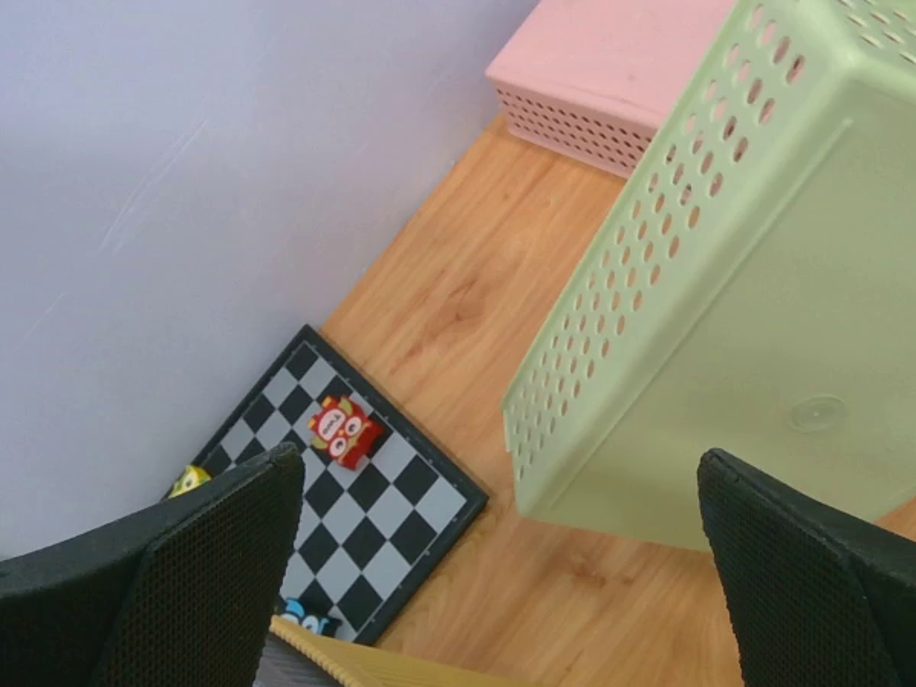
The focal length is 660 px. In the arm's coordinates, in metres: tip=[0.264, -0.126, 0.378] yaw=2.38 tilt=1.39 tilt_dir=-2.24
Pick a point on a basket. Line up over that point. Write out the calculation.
Basket: pixel (847, 299)
Going straight down, the gripper lands at: (754, 638)
Offset right in the picture ≈ 0.085 m
Offset up in the picture ≈ 0.081 m
Picture right, in the arm's axes = (cos(yaw), sin(yaw)) = (cos(2.38), sin(2.38)) = (-0.724, 0.690)
Picture up, in the arm's axes = (-sin(yaw), cos(yaw)) = (-0.690, -0.724)
Move = offset right × picture right + offset up × picture up = 0.085 × (-0.724, 0.690) + 0.081 × (-0.690, -0.724) = (-0.117, 0.000) m
Target = tip + move = (0.264, -0.126) + (-0.117, 0.000) = (0.147, -0.126) m
Distance to move = √((-0.117)² + 0.000²) = 0.117 m
Lined up before the move (within 0.02 m)? 0.117 ≥ 0.02, so no
